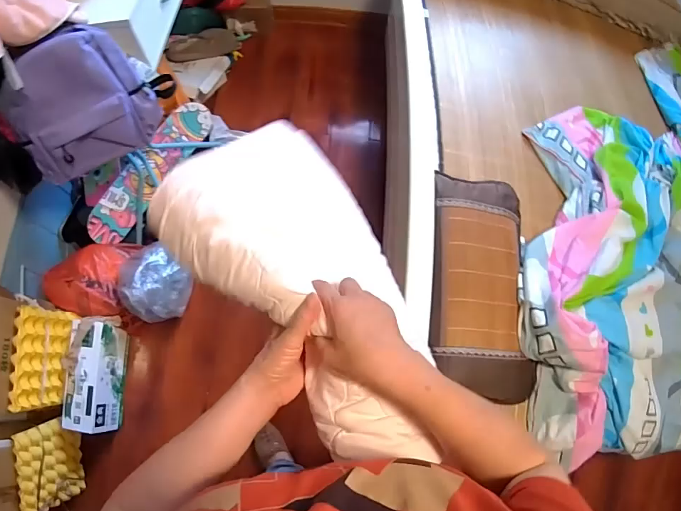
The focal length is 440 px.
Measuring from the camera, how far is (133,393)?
123.7 centimetres

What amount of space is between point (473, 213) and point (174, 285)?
85.5 centimetres

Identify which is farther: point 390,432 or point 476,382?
point 476,382

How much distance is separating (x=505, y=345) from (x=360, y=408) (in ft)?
1.849

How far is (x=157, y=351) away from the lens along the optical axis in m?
1.245

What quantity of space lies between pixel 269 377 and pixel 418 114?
816 millimetres

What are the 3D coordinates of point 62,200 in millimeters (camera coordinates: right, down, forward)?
(-912, -209, 1247)

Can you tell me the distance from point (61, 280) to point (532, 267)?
1.319 m

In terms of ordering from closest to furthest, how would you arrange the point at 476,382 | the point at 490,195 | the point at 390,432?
the point at 390,432
the point at 476,382
the point at 490,195

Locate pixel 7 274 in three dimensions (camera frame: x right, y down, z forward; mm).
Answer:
(-943, 31, 992)

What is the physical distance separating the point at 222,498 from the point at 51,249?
119.8 centimetres

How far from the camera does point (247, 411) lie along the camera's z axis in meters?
0.428

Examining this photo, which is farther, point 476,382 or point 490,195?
point 490,195

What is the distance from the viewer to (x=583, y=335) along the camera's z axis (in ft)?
2.673

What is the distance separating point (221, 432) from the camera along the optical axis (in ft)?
1.350

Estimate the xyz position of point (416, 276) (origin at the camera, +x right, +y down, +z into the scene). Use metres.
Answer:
(0.159, 0.041, 0.903)

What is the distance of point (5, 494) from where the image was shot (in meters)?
0.822

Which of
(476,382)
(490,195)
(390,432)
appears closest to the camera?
(390,432)

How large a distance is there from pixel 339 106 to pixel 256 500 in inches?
57.07

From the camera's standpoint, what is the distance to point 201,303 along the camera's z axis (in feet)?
4.220

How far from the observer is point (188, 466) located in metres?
0.388

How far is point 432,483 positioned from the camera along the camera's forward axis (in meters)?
0.309
